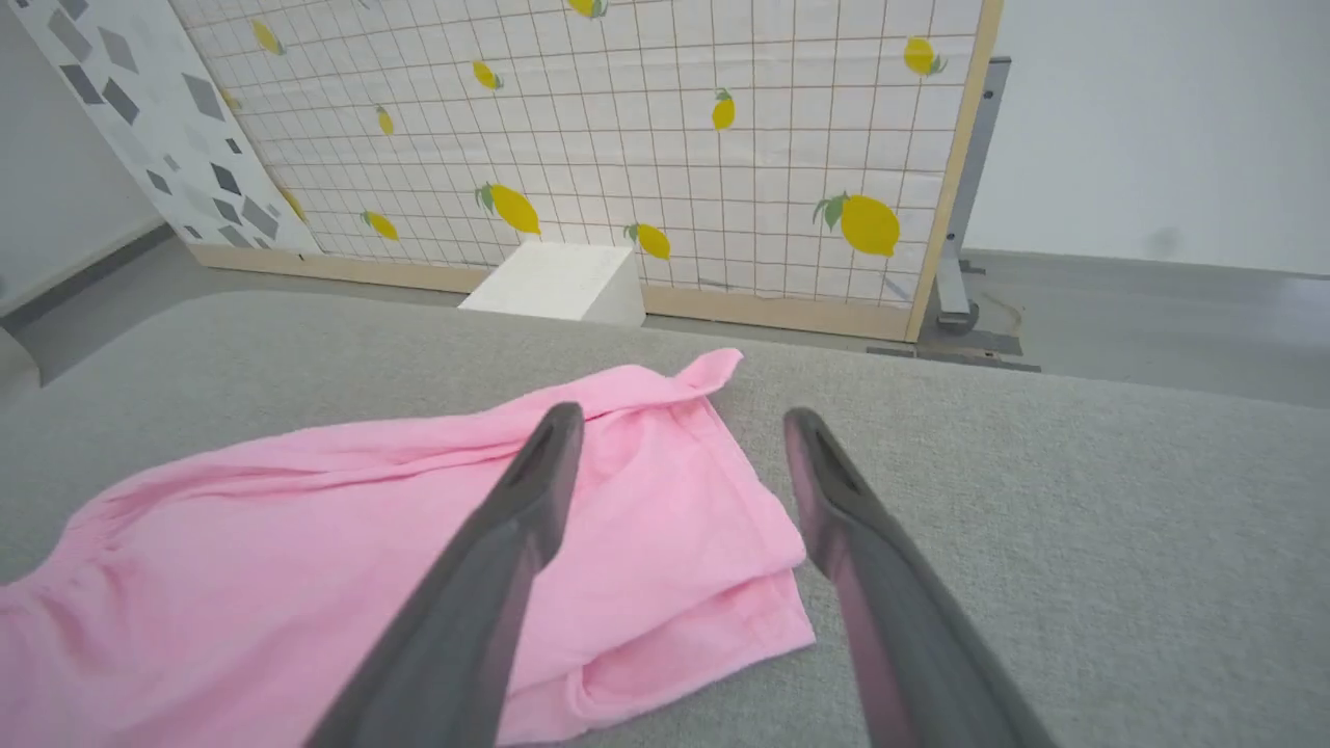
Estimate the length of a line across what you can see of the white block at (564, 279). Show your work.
Actual size ≈ 25.7 cm
Edge pixels: (491, 274), (640, 285)
Size in pixels = √((640 - 491)² + (285 - 274)²) = 149 px
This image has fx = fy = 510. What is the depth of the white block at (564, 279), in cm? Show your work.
Depth = focal length × actual size / size in pixels = 510 × 25.7 / 149 = 88.0 cm
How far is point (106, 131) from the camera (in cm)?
112.7
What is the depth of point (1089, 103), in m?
0.65
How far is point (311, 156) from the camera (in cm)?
99.1
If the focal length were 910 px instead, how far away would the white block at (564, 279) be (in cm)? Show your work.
Depth = focal length × actual size / size in pixels = 910 × 25.7 / 149 = 157.0 cm
